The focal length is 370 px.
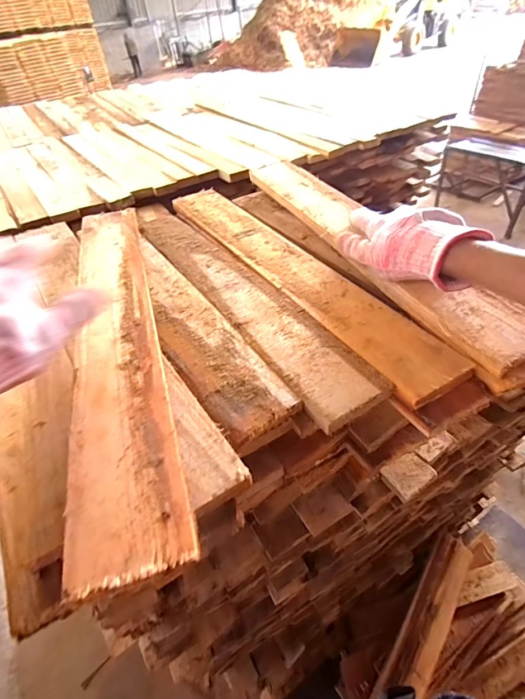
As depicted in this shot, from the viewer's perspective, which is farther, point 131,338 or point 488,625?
point 488,625

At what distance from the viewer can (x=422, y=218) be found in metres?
0.360

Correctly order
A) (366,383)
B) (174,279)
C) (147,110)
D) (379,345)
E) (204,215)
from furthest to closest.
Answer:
1. (147,110)
2. (204,215)
3. (174,279)
4. (379,345)
5. (366,383)

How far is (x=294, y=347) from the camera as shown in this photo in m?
0.340

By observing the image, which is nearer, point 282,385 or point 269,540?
point 282,385

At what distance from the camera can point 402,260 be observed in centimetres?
35.5

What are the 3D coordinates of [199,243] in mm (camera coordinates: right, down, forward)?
(-82, -139, 488)

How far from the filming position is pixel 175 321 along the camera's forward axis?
14.66 inches

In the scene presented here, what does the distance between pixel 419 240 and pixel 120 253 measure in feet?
1.092

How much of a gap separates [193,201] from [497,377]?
0.480 metres

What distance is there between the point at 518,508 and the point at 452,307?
7.013 feet

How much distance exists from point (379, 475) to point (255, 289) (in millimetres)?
301

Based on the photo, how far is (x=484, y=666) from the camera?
0.960 meters

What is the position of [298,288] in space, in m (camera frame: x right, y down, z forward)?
(0.039, -0.067, 0.406)

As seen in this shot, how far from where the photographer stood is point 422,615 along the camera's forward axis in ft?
3.127

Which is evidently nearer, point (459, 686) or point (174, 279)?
point (174, 279)

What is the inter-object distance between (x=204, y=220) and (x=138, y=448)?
0.378 metres

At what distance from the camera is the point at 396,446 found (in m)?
0.342

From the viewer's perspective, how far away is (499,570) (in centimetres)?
103.4

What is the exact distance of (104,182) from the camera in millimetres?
647

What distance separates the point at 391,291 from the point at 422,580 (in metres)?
0.958

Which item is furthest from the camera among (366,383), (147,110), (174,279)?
(147,110)

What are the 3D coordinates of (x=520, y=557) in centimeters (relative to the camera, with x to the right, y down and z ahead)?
(89.0, 71.8, 125.7)
